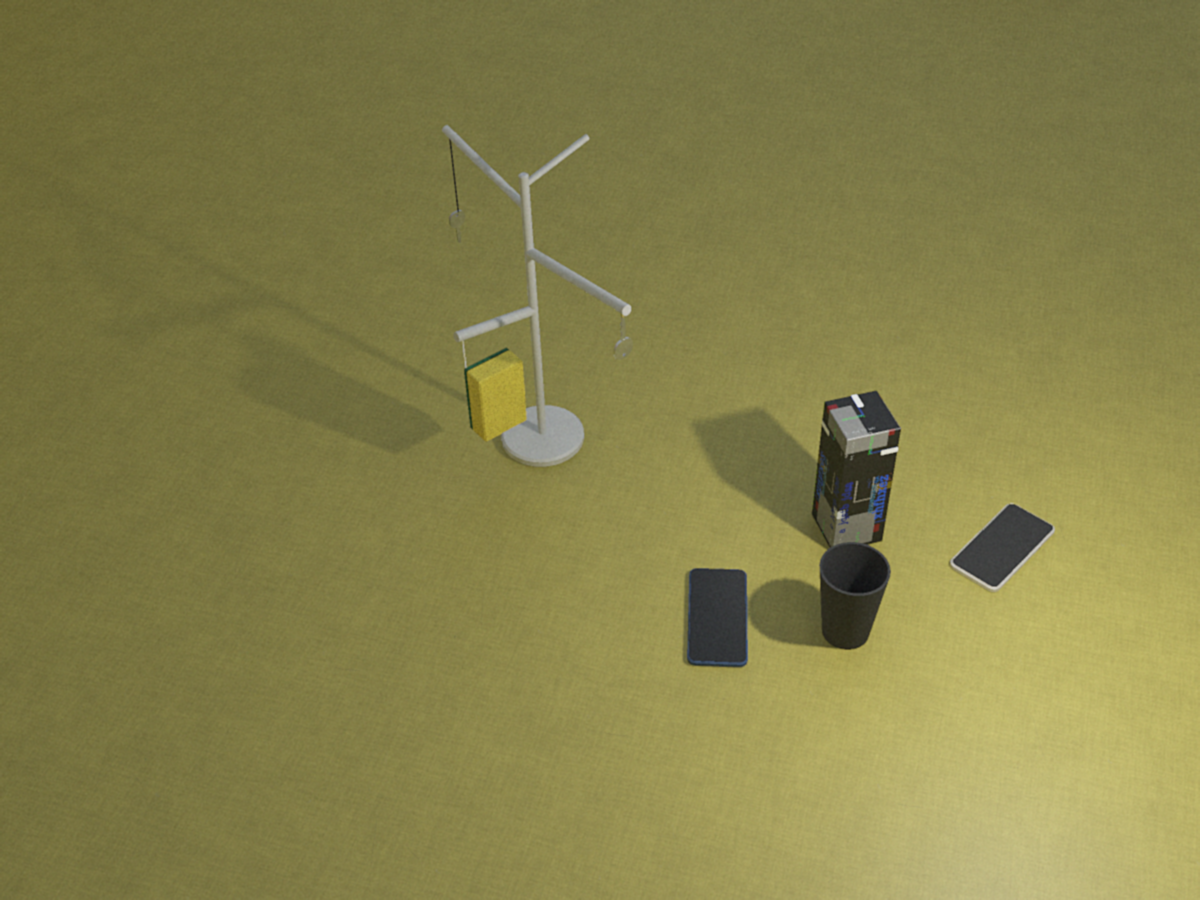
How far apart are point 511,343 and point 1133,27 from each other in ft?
4.745

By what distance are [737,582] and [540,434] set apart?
0.360 metres

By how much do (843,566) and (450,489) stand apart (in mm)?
532

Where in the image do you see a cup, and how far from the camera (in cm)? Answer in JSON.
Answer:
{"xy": [851, 575], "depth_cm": 167.1}

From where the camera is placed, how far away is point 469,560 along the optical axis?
5.865ft

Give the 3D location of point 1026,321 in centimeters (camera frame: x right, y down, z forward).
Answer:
(62.4, -18.8, 209.3)

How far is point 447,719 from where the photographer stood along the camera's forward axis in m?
1.617

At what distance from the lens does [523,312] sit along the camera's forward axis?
69.66 inches

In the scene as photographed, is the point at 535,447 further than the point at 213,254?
No

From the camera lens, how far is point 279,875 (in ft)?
4.865

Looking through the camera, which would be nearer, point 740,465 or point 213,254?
point 740,465

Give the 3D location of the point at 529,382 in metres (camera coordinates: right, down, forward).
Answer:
(-0.100, -0.095, 2.025)

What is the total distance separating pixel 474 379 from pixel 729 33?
50.16 inches

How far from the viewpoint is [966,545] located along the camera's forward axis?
1.774m

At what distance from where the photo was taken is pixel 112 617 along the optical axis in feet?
5.697

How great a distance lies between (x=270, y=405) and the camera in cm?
200.4

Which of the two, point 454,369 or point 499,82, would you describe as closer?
point 454,369

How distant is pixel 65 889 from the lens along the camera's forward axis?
147.8cm
